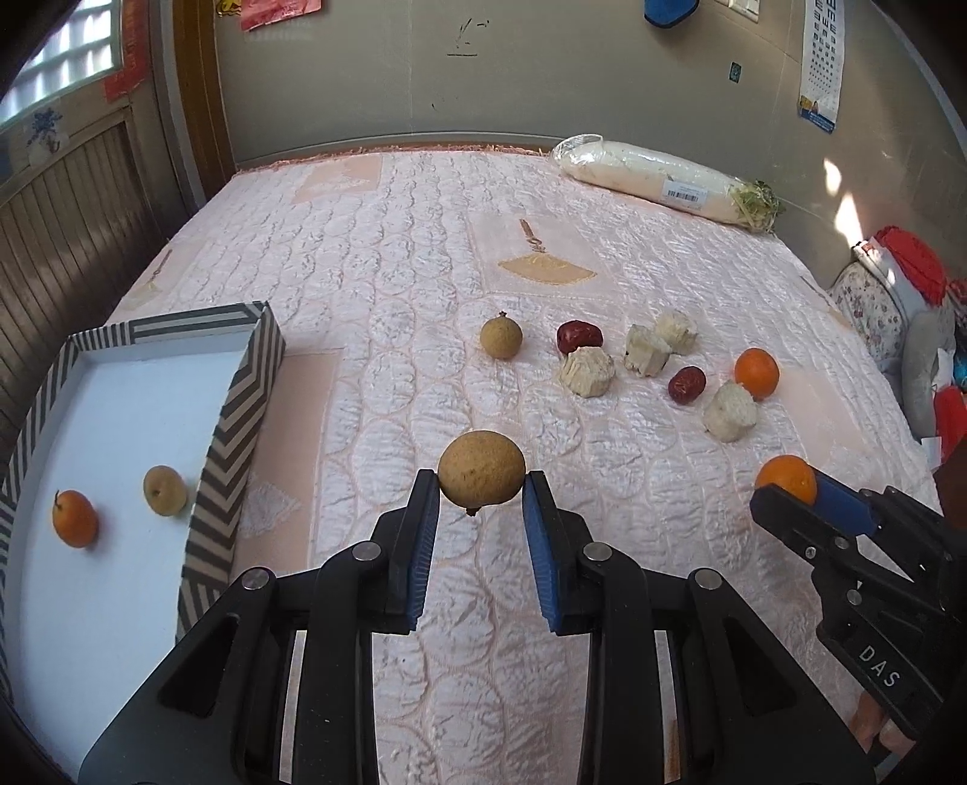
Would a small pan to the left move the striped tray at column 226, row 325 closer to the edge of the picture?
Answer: no
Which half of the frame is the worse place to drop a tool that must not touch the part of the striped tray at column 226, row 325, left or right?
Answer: left
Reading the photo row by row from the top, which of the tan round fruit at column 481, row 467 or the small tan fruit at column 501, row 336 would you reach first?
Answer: the small tan fruit
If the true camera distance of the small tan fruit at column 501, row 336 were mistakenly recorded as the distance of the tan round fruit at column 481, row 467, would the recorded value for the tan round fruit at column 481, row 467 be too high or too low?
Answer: too high
